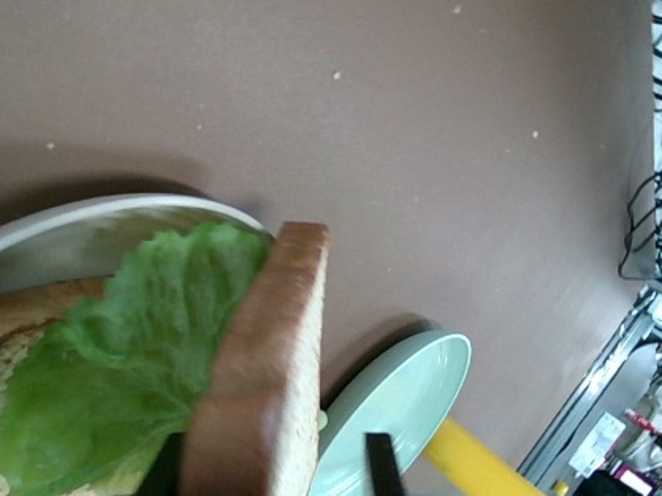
In the end effector frame, the vertical misalignment between the approach axis and the bread slice at (247,463) is 0.8 in up.
Centering the tool tip on the lettuce calls for a sideways translation of 1.9 in left.
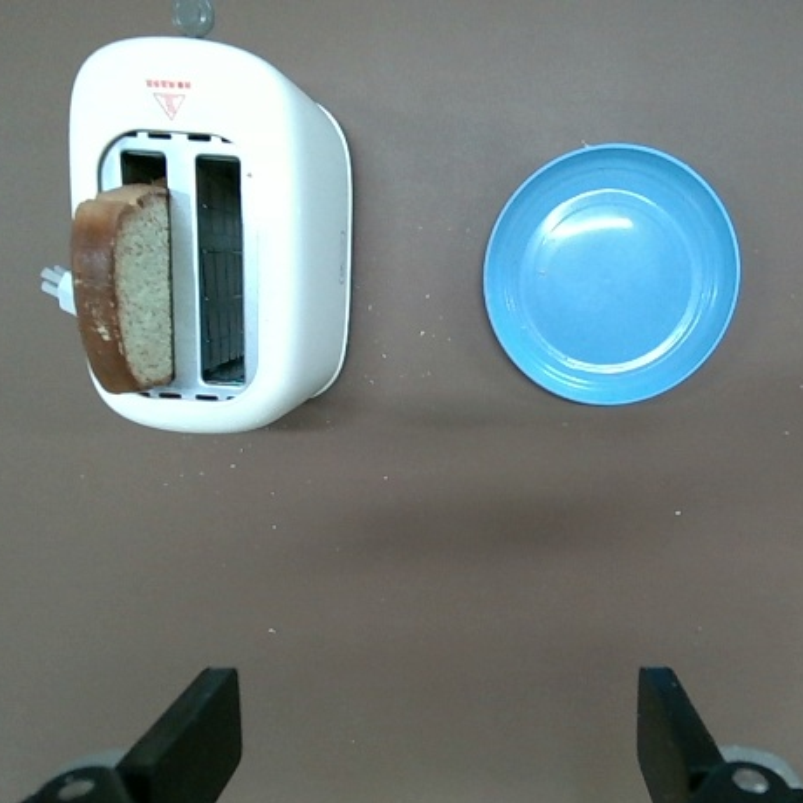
In the end effector frame, the vertical misalignment between the approach axis and the toaster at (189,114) is 8.4 in up.
Centering the tool tip on the bread slice at (119,231) calls for a sideways translation of 6.5 in left.
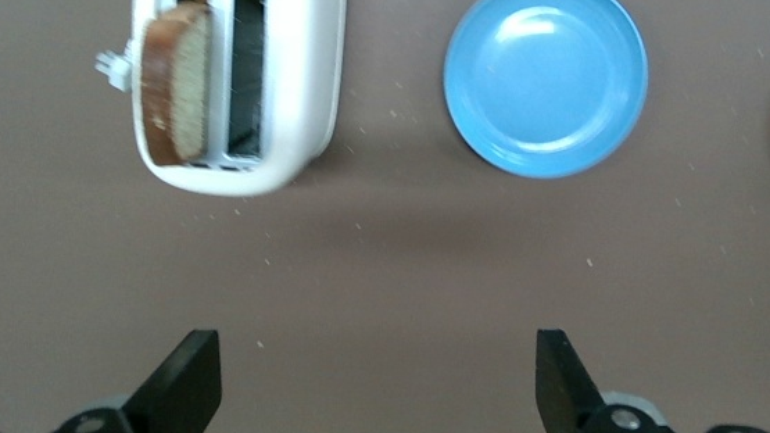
In the end effector frame, the vertical misalignment between the approach axis and the blue plate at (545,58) is 4.3 in up.
Centering the tool tip on the blue plate calls for a sideways translation of 5.6 in right.
